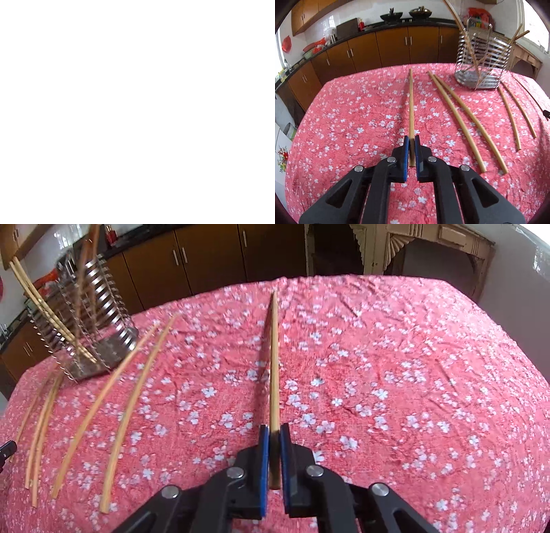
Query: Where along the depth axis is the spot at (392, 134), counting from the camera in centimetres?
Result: 14.8 centimeters
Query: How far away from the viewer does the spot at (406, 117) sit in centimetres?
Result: 16.8 centimeters
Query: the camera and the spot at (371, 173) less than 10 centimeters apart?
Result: Yes
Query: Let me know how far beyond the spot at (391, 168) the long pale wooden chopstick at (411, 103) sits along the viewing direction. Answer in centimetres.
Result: 9.8 centimeters
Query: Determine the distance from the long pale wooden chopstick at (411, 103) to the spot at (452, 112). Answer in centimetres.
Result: 7.0 centimeters
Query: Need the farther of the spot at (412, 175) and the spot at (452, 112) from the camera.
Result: The spot at (452, 112)
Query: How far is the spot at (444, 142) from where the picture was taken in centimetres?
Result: 13.4 centimeters
